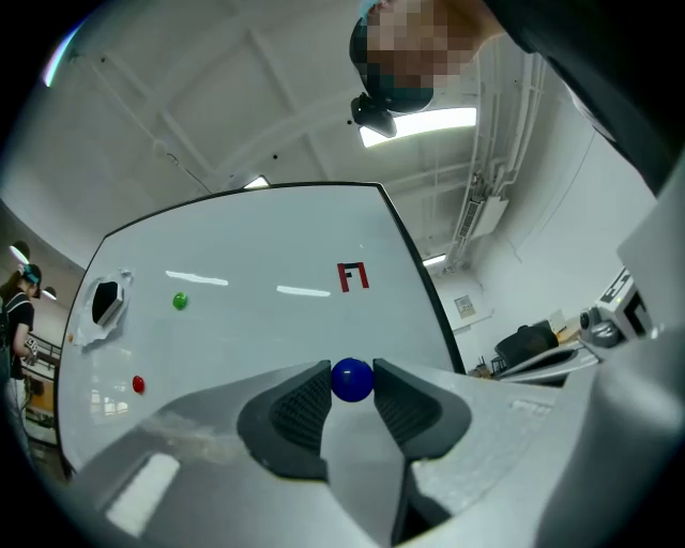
Q1. I'm trying to figure out if the round blue magnet at (352,380) or the whiteboard at (268,321) is closer to the camera. Which?
A: the whiteboard
B: the round blue magnet
A1. B

Q2. Not the pixel distance, the real one: how far is the spot at (458,297) from the whiteboard at (268,321)?
A: 467.4 centimetres
B: 755.4 centimetres
C: 289.2 centimetres
D: 178.9 centimetres
A2. A

Q3. Could you estimate how far the red-and-black marking at (352,277) is from the camera?
A: 44.6 centimetres
B: 27.4 centimetres
A3. B

Q4. Please tell me the depth of the spot at (436,174) as seen from the camera.
A: 275.1 centimetres
B: 193.0 centimetres
A4. B

Q5. What is the depth separation between the spot at (399,180) and the spot at (486,285), the farther of the two?
A: 125.7 centimetres
B: 189.1 centimetres
C: 83.6 centimetres
D: 284.5 centimetres
A5. A

Q6. How far is the spot at (291,308) from where the picture was taken?
A: 46.0 centimetres
B: 23.4 centimetres
C: 90.5 centimetres
A6. B

Q7. Depth of the spot at (480,353) from the viewer?
A: 641.1 centimetres
B: 916.4 centimetres
C: 448.5 centimetres
D: 313.7 centimetres
A7. D

